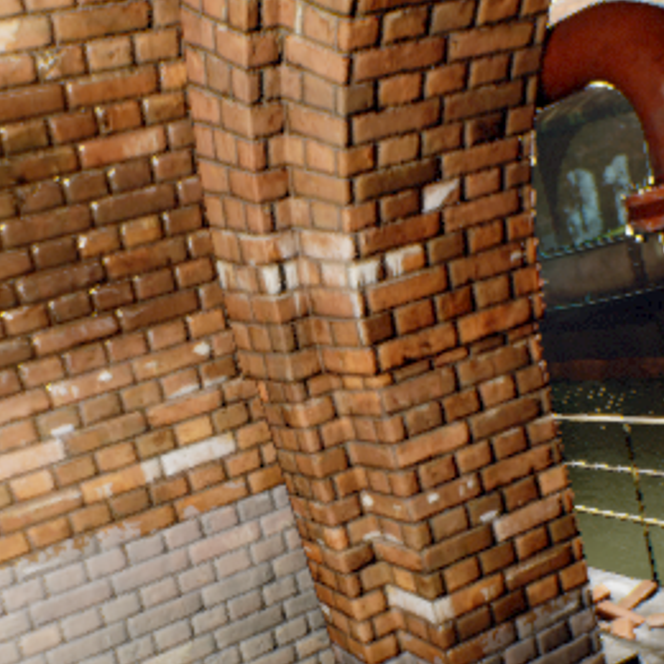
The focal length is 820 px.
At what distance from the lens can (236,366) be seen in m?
3.13

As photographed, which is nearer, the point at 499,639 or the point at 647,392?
the point at 499,639

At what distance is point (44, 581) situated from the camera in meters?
2.77

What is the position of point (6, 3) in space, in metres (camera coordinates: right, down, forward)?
(-0.93, -0.90, 2.45)

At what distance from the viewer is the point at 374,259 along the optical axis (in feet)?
8.53

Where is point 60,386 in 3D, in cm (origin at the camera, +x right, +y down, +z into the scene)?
(-96, 20, 281)

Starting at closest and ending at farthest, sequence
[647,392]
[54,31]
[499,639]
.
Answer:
[54,31] < [499,639] < [647,392]

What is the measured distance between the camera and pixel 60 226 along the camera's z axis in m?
2.75

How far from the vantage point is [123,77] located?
8.93ft

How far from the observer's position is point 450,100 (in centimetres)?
259

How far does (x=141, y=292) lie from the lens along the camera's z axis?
2936mm

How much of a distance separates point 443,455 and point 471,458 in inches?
4.5

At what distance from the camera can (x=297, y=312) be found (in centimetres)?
281

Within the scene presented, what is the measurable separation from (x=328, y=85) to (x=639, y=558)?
59.6 feet

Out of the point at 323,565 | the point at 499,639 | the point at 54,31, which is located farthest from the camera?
the point at 323,565

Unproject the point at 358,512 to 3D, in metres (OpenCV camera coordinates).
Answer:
(0.10, 0.67, 2.93)

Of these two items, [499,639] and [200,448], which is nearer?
[499,639]

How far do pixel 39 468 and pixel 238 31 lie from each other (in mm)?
1544

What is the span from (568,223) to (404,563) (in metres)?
21.3

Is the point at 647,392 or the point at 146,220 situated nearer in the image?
the point at 146,220

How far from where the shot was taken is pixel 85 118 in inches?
106

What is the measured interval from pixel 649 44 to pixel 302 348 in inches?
50.8

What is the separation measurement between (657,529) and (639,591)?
46.5ft
